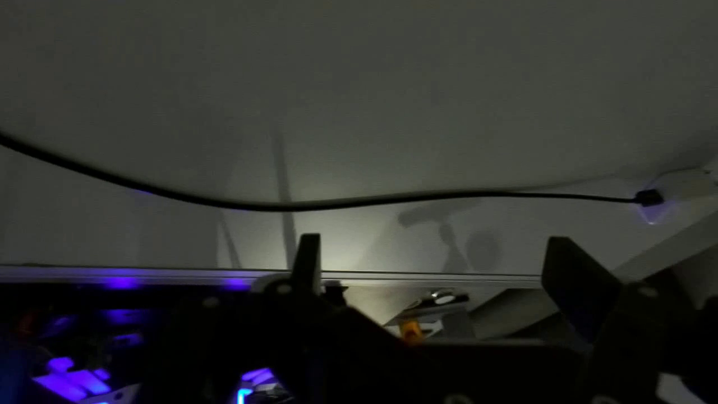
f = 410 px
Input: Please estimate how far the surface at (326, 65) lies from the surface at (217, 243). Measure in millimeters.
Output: approx. 165 millimeters
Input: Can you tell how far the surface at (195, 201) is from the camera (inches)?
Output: approx. 10 inches
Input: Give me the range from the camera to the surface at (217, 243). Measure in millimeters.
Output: approx. 301 millimeters
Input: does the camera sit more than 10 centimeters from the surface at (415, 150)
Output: yes
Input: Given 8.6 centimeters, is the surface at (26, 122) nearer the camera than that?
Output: no
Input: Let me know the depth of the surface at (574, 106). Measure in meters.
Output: approx. 0.26 meters
